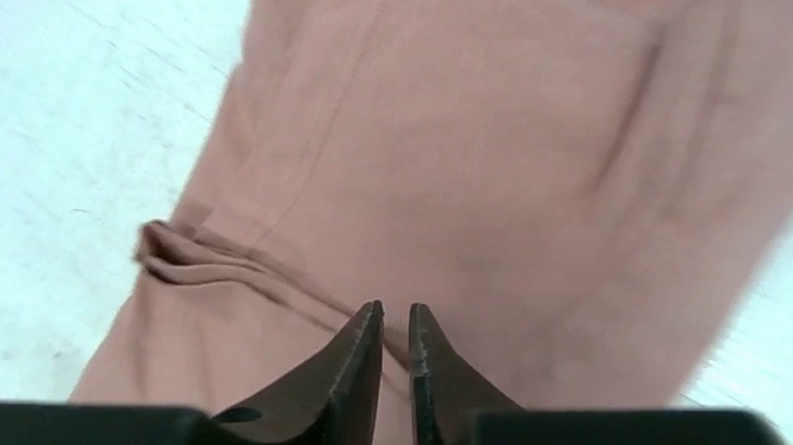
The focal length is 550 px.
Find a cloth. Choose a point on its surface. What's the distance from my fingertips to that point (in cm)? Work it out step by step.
Where the fingertips would meet: pixel (394, 317), depth ~ 14.9 cm
Cloth: pixel (549, 129), depth ~ 21.5 cm
Forward = object depth - fingertip depth = 21.5 - 14.9 = 6.6 cm
Right of the fingertips ~ 5.8 cm
Down from the fingertips ~ -6.7 cm
Straight-line distance = sqrt(forward**2 + right**2 + down**2) = sqrt(6.6**2 + 5.8**2 + (-6.7)**2) = 11.0 cm
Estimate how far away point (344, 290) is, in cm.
23.1
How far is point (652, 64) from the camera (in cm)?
20.7
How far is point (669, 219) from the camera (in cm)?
20.4
